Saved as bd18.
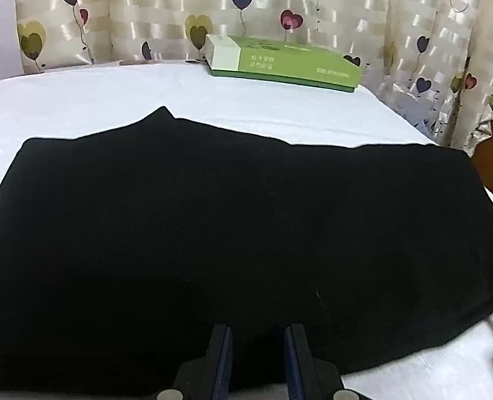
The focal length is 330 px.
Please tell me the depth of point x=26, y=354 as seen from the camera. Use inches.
Its depth is about 4.4 inches.
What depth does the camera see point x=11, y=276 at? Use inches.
Depth: 5.5 inches.
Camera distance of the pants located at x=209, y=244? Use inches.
That's 7.0 inches.
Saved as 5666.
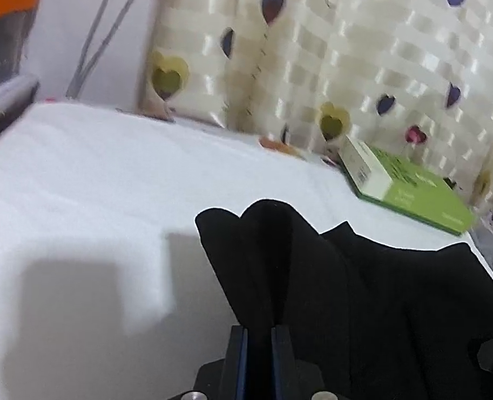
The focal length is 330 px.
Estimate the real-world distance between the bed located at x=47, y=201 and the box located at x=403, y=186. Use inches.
~18.0 inches
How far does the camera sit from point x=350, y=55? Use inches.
About 21.1 inches from the camera.
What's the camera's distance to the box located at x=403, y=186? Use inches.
Somewhere near 18.1 inches.
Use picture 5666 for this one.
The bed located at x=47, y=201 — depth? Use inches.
About 10.1 inches from the camera.
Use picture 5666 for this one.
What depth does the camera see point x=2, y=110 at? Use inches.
Its depth is about 16.2 inches.
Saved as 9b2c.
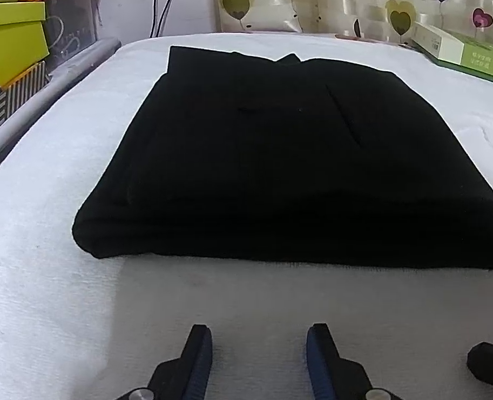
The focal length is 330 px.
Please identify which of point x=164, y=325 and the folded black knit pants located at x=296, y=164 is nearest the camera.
Point x=164, y=325 is closer.
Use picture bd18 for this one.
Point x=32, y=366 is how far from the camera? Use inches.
I'd say 4.3 inches.
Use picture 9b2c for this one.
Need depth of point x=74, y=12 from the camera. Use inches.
Depth: 19.9 inches.
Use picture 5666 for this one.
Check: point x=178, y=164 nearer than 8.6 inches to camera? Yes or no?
no
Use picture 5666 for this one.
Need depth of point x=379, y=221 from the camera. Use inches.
Around 17.0 inches.
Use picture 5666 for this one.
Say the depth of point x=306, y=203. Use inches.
15.8 inches or so.
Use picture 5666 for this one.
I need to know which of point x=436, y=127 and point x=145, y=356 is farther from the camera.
Point x=436, y=127 is the farther one.
